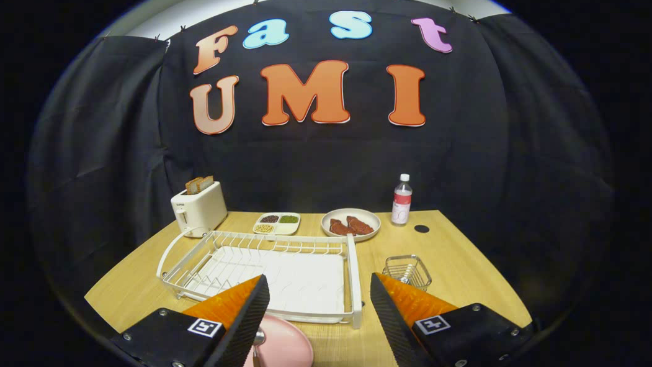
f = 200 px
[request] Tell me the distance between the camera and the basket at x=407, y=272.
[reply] Roughly 347 mm.
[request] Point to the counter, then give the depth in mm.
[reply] x=461, y=255, 421 mm
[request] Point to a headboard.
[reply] Not found.
